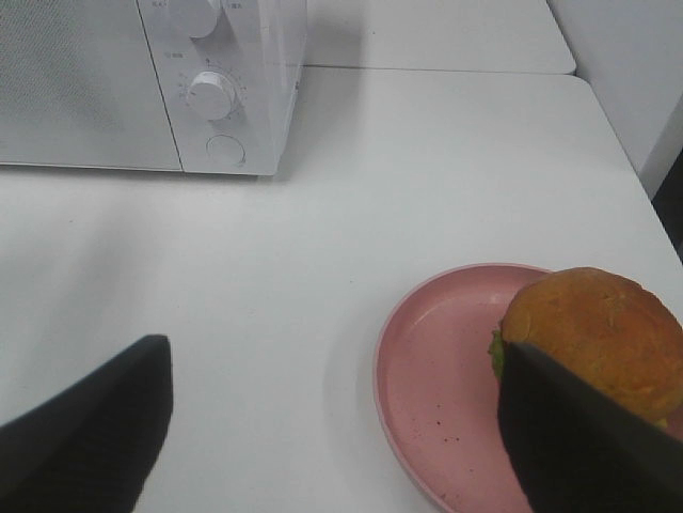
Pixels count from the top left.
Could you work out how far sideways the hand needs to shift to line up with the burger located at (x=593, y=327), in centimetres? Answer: Looks like 14.2 centimetres to the right.
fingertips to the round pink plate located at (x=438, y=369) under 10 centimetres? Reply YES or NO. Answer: NO
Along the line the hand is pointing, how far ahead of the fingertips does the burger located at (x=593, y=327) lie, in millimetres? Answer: 154 millimetres from the fingertips.
